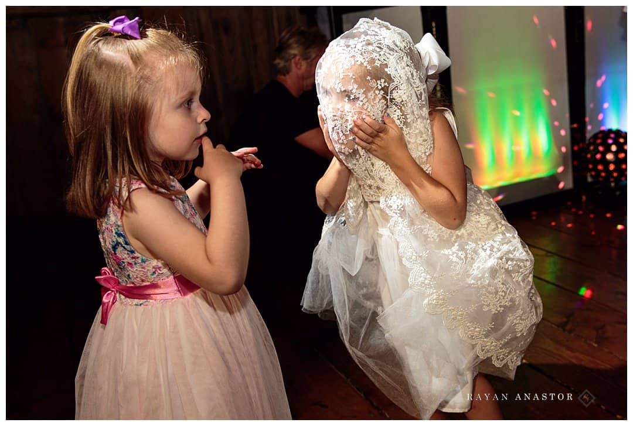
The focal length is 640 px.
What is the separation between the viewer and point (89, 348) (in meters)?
1.44

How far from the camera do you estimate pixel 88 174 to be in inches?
48.7

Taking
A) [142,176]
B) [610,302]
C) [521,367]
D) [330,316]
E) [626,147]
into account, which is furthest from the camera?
[626,147]

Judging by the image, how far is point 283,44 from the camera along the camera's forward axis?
317cm

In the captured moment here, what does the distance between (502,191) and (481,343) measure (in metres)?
2.48

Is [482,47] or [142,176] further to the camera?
[482,47]

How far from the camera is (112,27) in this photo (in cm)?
120

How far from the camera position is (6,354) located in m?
2.61

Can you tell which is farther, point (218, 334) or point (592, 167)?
point (592, 167)

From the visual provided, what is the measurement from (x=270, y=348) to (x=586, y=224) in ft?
8.39

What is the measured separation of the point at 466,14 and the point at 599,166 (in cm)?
118

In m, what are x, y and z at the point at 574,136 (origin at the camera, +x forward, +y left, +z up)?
(3.98, -1.61, 0.48)

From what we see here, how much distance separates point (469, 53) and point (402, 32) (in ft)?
7.90

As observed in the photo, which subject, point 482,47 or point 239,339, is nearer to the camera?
point 239,339

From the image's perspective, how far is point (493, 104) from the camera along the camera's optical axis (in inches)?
148

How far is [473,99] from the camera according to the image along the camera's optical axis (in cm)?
371

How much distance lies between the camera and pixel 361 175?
1511 millimetres

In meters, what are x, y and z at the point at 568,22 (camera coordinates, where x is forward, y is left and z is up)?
(3.87, -1.53, 1.16)

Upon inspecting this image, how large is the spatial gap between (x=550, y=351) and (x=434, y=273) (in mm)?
991

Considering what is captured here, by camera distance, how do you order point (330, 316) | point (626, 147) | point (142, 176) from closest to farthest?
point (142, 176), point (330, 316), point (626, 147)

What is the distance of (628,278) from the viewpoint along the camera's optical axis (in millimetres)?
2588

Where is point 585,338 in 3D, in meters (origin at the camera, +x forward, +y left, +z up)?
(2.25, -0.95, -0.45)

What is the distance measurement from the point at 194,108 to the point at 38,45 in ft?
11.8
